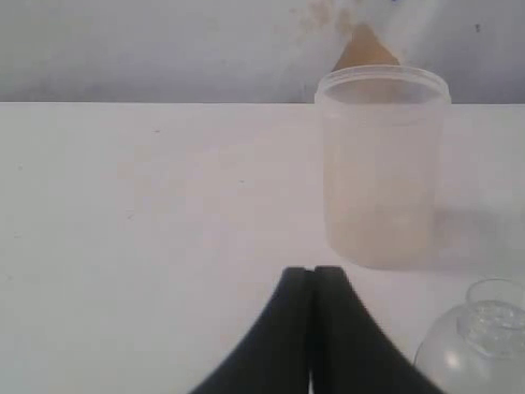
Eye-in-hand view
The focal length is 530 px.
lateral correction for the frosted cup at pixel column 381, row 110	right
gripper advance to level with the frosted cup at pixel column 381, row 110	23.7 cm
